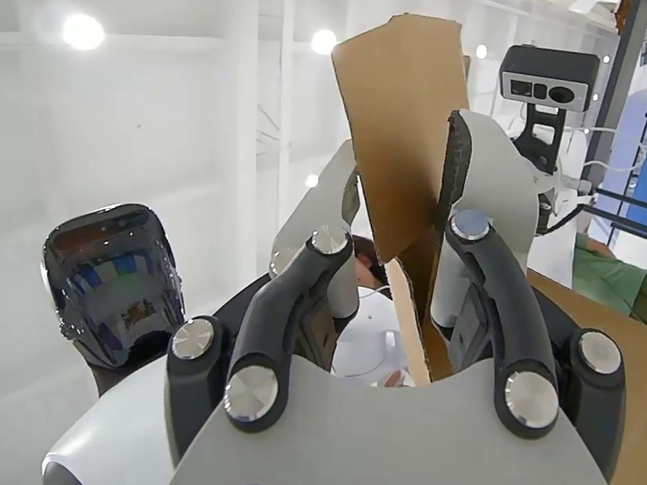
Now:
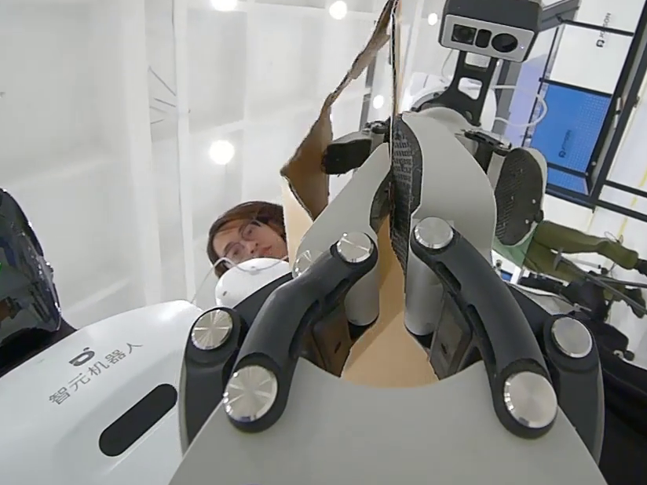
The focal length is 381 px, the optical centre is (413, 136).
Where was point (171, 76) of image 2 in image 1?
[280, 111]
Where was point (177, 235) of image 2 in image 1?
hidden
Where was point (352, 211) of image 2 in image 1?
moved
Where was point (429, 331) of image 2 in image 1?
on the gripper
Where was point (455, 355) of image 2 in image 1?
on the gripper
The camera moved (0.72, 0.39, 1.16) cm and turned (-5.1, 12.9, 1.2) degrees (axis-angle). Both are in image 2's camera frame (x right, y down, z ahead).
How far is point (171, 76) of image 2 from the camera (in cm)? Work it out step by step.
In image 1: (280, 111)
Lens distortion: small
Corrected for the turn = (280, 111) rotated by (5.1, -12.9, -1.2) degrees = (171, 76)
Disparity in x = 171 - 171 = 0 px, too small to triangulate
Estimated depth ≈ 319.4 cm
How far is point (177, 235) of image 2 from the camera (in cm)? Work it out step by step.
In image 1: hidden, so can't triangulate
Estimated depth ≈ 351.0 cm
